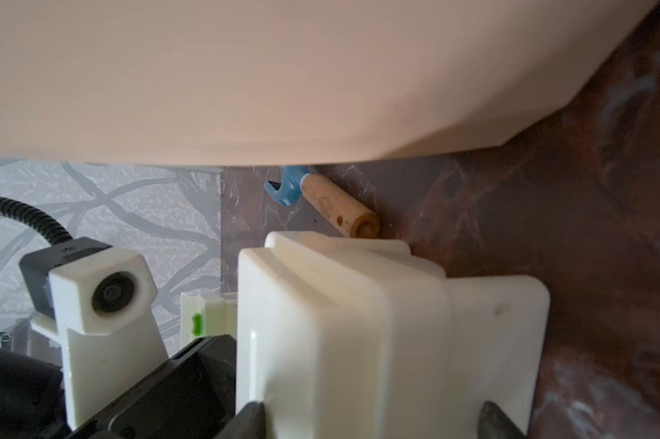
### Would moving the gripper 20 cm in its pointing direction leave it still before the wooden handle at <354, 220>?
no

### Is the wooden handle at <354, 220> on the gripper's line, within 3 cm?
yes

